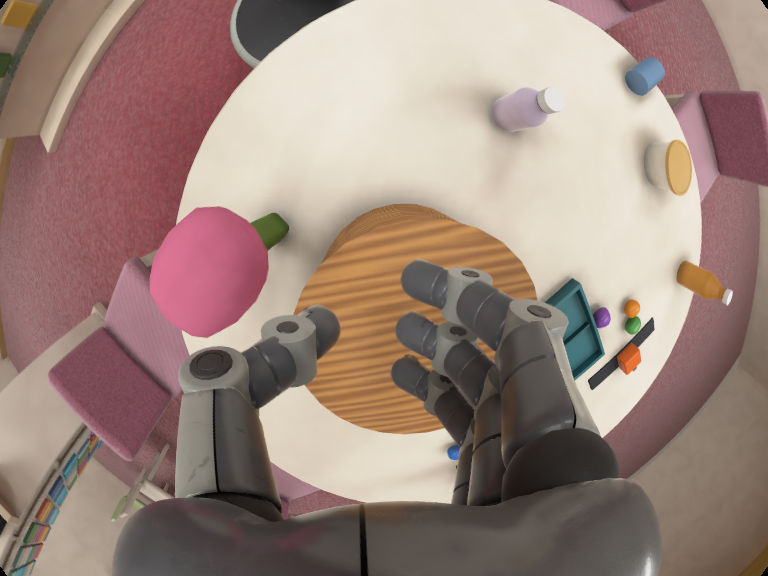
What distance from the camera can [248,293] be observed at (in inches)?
8.09

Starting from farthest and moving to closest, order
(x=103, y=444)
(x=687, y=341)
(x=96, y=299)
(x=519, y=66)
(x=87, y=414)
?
(x=103, y=444)
(x=687, y=341)
(x=96, y=299)
(x=87, y=414)
(x=519, y=66)

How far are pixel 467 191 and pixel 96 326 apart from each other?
206.4 centimetres

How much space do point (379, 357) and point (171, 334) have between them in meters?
0.839

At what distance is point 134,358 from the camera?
78.6cm

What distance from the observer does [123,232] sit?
106.6cm

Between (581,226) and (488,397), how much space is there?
483 millimetres

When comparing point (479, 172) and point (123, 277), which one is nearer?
point (479, 172)

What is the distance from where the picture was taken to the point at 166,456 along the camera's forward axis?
5.970 ft

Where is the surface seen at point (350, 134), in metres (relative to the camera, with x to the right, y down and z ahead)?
(-0.047, -0.216, 0.360)

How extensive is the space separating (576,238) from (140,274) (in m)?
1.160

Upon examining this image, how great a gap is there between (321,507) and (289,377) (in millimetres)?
2890

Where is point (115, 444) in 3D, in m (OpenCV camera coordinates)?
(-0.851, 0.496, 0.518)

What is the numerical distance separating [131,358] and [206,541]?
1.217m

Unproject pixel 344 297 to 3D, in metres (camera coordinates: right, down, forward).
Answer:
(-0.036, 0.009, 0.259)

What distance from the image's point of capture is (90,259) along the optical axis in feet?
3.590

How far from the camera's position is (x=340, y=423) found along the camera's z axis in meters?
0.570

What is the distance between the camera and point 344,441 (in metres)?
0.596

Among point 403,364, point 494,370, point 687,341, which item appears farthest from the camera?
point 687,341

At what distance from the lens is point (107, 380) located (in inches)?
24.41

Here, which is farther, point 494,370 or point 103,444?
point 103,444

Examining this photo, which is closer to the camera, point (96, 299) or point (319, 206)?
point (319, 206)

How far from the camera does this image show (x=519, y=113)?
0.285m
